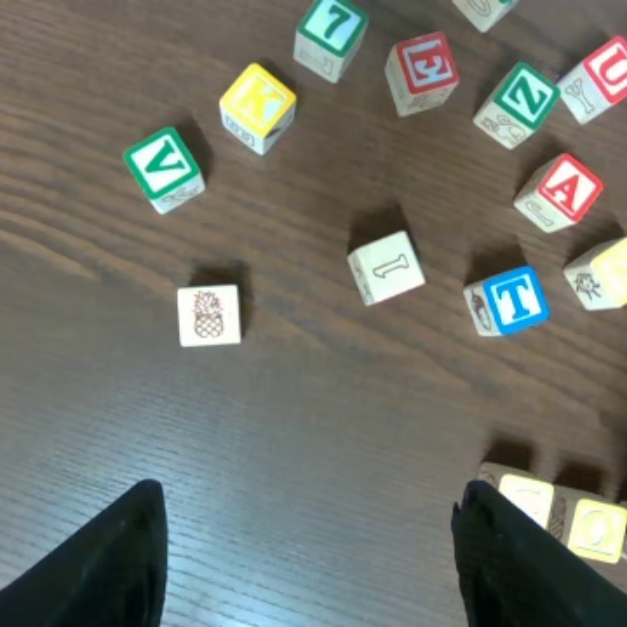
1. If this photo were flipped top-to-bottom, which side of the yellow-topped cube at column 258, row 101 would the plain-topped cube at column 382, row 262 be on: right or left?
right
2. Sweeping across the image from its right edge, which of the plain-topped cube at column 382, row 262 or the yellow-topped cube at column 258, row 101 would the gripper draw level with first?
the plain-topped cube
